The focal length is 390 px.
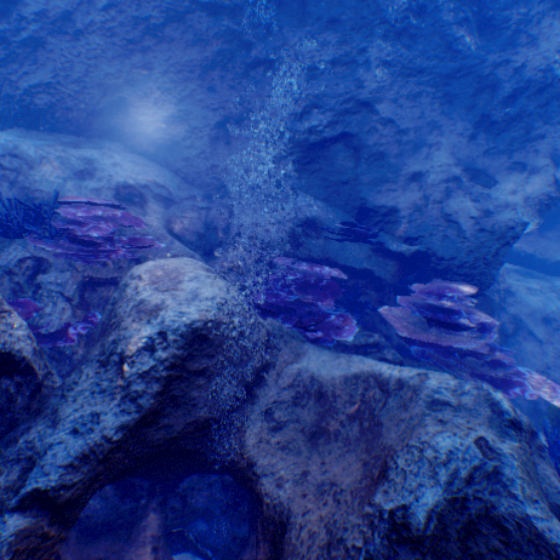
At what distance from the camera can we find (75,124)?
6339 mm

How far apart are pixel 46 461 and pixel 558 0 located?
9.75 metres

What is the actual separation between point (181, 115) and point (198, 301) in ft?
14.4

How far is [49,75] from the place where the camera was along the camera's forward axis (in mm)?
5781

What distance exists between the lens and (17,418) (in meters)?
2.99

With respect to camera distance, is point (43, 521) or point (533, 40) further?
point (533, 40)

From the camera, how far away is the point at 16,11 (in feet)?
18.1

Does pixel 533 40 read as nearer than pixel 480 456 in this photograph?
No

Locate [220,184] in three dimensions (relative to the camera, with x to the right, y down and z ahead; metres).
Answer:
(-1.11, -1.74, 6.83)

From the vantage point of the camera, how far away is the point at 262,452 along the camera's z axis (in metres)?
3.60

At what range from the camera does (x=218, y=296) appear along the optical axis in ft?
12.6

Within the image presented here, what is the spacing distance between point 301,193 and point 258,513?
187 inches

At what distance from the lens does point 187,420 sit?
337 cm

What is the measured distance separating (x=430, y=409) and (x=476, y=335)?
2.67 meters

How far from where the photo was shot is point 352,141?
6666mm

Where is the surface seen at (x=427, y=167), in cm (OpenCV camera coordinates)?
(253, -197, 676)

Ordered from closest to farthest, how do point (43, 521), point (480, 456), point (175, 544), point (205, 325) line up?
point (43, 521) < point (480, 456) < point (205, 325) < point (175, 544)

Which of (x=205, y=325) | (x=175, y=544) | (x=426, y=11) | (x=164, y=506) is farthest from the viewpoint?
(x=426, y=11)

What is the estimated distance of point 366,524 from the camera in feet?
8.77

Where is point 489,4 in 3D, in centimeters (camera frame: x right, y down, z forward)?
(378, -503, 688)

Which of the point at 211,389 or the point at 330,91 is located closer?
the point at 211,389

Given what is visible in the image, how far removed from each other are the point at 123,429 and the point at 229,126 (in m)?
5.47

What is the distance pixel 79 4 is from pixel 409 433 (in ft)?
24.5
